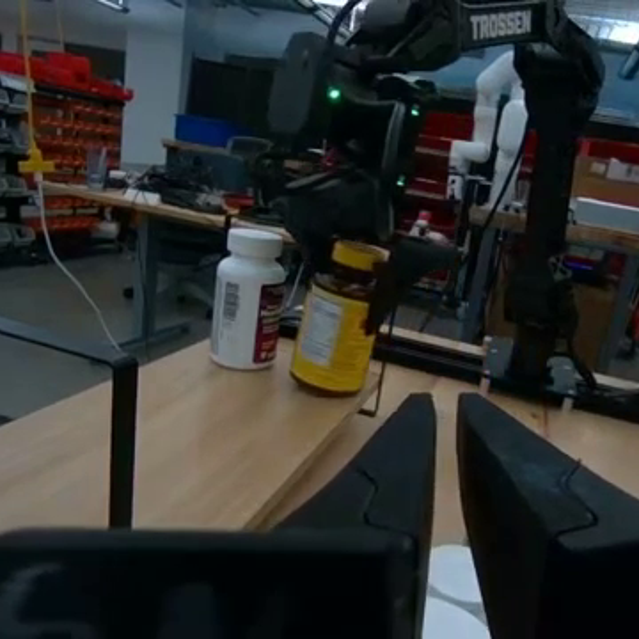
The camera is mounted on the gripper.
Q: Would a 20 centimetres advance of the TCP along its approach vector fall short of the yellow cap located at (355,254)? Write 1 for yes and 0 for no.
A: 1
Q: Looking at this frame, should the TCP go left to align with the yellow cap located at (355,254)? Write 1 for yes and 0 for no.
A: 1
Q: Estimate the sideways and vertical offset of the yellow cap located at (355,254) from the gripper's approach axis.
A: left: 5.1 centimetres / down: 5.6 centimetres
